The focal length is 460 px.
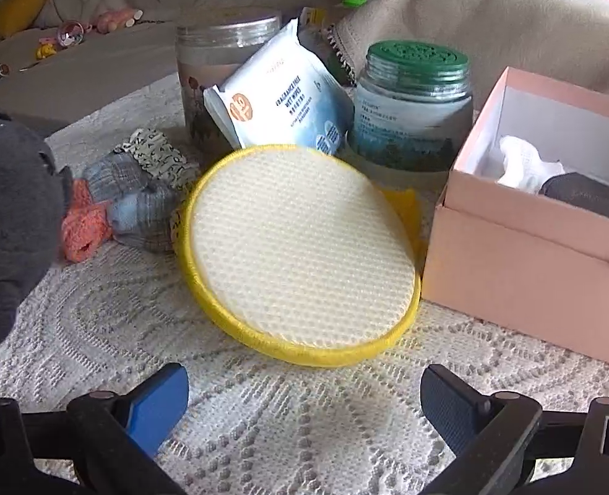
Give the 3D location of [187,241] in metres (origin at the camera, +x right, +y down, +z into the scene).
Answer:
(-0.047, -0.003, 0.181)

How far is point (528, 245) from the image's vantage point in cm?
16.7

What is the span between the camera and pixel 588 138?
288 mm

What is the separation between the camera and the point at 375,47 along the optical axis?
272mm

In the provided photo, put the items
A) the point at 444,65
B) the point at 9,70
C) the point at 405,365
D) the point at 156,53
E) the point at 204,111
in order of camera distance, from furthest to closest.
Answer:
the point at 9,70, the point at 156,53, the point at 204,111, the point at 444,65, the point at 405,365

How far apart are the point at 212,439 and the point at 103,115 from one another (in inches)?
14.29

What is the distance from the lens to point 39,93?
0.78m

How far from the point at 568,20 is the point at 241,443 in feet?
1.23

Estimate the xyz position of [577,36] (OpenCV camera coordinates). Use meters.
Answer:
(0.220, -0.172, 0.296)

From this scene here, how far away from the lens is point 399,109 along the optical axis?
0.26 m

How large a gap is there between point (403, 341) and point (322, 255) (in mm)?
51

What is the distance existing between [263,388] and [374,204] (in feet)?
0.32

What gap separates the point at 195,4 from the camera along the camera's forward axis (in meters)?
1.11

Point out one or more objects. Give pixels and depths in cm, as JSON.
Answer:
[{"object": "wipes pack", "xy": [285, 104], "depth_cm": 25.1}, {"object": "pink box", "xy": [606, 265], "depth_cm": 15.2}]

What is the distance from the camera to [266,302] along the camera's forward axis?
0.17 m

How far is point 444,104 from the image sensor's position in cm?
25.1

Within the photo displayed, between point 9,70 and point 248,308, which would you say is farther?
point 9,70

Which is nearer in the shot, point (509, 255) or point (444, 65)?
point (509, 255)
